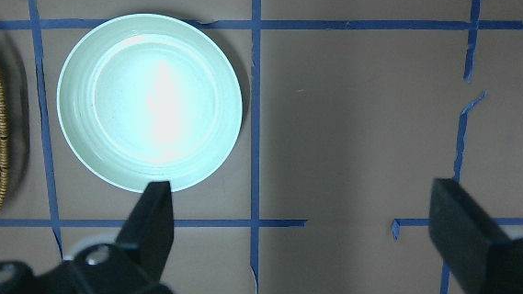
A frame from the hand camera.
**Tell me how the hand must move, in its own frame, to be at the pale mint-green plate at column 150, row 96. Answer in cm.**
left by 14.9 cm, then down by 3.5 cm, then forward by 30.8 cm

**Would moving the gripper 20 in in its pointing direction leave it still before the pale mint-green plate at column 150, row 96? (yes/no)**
no

